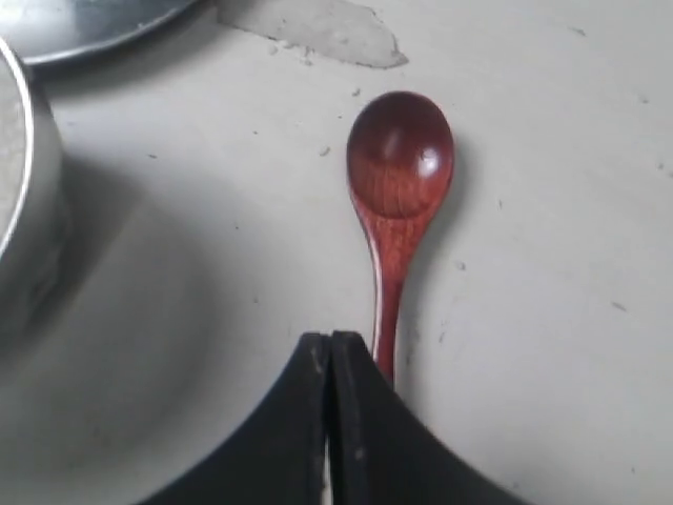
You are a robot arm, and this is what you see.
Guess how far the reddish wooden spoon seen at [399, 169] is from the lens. ~18.8 cm.
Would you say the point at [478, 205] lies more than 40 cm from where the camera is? No.
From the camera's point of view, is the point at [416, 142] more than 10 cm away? Yes.
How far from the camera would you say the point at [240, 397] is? ~17.5 cm.
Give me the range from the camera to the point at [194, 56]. ~21.9 cm.
